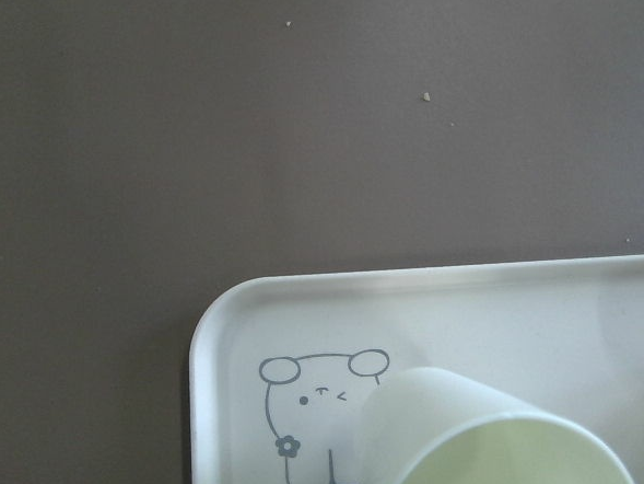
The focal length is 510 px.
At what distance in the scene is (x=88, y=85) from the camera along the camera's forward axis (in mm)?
246

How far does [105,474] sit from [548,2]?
0.323m

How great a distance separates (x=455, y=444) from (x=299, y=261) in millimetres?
109

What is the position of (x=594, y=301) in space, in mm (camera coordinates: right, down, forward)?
(136, 30, 252)

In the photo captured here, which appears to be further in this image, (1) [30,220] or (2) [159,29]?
(2) [159,29]

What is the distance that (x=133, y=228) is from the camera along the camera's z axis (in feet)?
0.779

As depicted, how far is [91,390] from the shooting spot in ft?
0.737

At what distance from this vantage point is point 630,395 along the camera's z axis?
24.6 cm

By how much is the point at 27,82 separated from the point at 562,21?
27.8cm

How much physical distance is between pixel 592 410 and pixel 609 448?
0.72 inches

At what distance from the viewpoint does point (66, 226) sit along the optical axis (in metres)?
0.235

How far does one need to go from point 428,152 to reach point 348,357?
0.109 metres

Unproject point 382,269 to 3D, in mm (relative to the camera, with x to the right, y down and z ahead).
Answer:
(29, 13, 246)

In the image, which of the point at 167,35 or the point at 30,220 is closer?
the point at 30,220

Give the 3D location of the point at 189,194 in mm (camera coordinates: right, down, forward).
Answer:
(-63, -23, 242)

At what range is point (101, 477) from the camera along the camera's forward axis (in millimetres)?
219

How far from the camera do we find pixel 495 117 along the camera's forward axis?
26.4cm

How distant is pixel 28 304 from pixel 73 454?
0.068 meters

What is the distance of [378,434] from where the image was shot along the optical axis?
22.2cm

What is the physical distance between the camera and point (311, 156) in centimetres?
25.1
